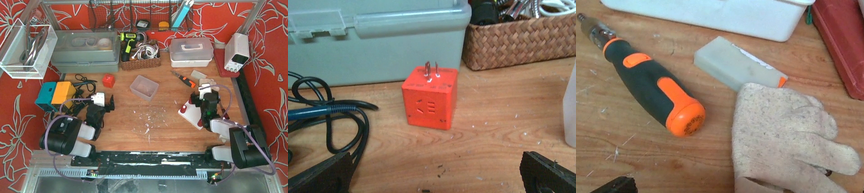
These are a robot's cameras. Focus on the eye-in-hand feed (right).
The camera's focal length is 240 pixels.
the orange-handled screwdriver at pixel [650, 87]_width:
3.2 cm
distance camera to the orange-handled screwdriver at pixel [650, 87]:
19.2 cm
